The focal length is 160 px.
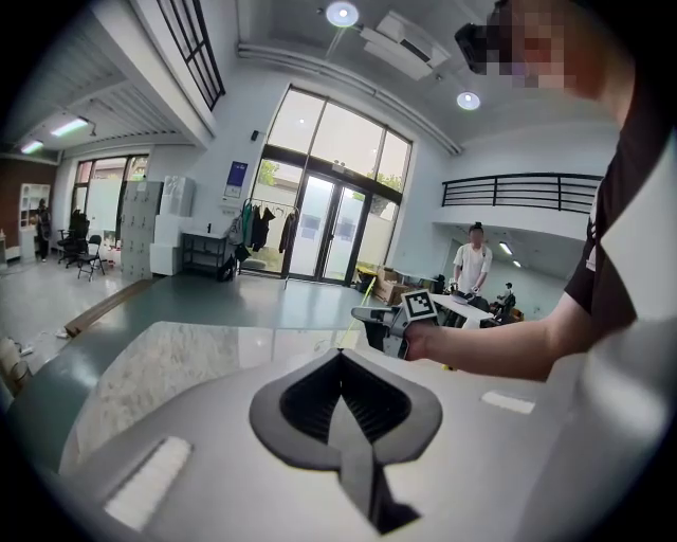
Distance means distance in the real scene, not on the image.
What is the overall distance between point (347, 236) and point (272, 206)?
1774 mm

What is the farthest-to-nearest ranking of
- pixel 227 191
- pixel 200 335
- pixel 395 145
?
pixel 395 145
pixel 227 191
pixel 200 335

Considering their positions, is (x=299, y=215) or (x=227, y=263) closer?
(x=227, y=263)

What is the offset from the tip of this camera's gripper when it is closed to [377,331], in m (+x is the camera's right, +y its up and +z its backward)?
(0.084, -0.089, -0.245)

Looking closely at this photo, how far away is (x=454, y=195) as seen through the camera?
142.47 inches

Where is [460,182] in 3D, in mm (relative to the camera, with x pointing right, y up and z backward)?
(3354, 2419, -3404)

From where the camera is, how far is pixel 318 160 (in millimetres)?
2964

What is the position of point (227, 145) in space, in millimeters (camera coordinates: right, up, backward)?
(-1978, 2273, -2108)

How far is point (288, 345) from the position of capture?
487mm

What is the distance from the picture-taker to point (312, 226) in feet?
11.02

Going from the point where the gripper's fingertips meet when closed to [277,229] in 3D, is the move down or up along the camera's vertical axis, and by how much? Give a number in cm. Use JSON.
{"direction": "up", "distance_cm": 90.4}

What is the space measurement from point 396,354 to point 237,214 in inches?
125.41

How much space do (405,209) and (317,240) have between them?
2.34 meters

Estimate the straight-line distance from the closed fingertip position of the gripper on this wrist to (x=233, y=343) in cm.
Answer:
47.6

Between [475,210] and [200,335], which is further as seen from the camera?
[475,210]

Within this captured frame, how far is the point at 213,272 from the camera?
8.058 feet

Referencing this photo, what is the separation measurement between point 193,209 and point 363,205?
139.65 inches

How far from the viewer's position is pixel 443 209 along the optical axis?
3825mm

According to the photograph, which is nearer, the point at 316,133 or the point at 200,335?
the point at 200,335

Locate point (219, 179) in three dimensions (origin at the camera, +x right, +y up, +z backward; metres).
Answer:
(-2.104, 1.639, -2.244)

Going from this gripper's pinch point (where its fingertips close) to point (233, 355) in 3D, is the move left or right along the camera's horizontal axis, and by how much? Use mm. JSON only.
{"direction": "left", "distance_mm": 302}

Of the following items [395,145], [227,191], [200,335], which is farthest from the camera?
[395,145]

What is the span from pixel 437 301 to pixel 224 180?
3701mm

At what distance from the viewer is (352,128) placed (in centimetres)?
304.9

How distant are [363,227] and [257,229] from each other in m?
2.36

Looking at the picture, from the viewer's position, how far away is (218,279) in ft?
7.93

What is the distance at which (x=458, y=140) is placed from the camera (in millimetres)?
3203
